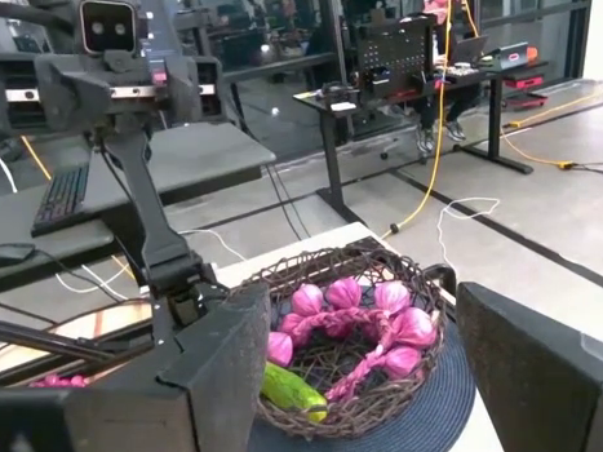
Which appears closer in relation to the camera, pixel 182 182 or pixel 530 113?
pixel 182 182

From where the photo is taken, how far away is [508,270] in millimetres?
2035

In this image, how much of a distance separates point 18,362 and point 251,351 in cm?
80.7

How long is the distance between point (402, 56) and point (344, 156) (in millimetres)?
1519

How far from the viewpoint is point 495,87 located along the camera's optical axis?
9.927 ft

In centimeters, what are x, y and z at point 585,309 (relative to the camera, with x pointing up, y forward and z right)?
(-36.0, 171.3, 122.8)

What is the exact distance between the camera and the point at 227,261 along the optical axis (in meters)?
2.578

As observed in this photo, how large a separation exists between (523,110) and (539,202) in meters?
2.042

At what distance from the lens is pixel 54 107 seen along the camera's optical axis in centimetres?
34.6

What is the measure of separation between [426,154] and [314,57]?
1285 millimetres

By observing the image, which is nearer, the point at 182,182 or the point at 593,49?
the point at 182,182

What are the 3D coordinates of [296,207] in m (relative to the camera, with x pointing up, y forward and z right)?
(0.139, 3.117, -0.030)

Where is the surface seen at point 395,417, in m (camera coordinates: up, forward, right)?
(-0.231, 0.496, 0.114)

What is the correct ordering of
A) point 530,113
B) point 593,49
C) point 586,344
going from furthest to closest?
point 593,49
point 530,113
point 586,344

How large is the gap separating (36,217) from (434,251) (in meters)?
1.859

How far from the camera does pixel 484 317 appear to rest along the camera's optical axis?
3.41 inches

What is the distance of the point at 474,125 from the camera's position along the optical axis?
3.790 metres

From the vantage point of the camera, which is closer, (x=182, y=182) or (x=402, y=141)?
(x=182, y=182)

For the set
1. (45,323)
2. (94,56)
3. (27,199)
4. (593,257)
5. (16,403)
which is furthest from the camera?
(593,257)

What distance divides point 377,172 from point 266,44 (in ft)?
4.763

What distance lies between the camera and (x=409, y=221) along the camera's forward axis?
2636mm

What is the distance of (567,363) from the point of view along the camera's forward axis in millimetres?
62

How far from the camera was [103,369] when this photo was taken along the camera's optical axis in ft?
2.243
